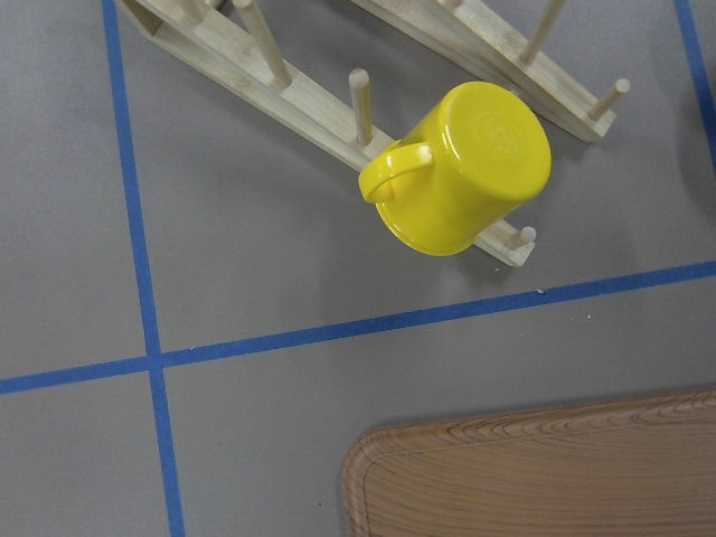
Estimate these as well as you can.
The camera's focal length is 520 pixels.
Query: In the actual world, point [384, 250] is how far from point [179, 375]? Tell me briefly.
Result: Close to 6.5 inches.
Query: What's the distance to point [101, 131] from the camera position? Tell me briefly.
Result: 14.6 inches from the camera.
Query: please estimate depth for point [363, 373]
Tell me briefly.
Result: Its depth is about 13.7 inches.
Query: Is distance camera to point [655, 350] smaller than 20 inches? True or false?
Result: True.
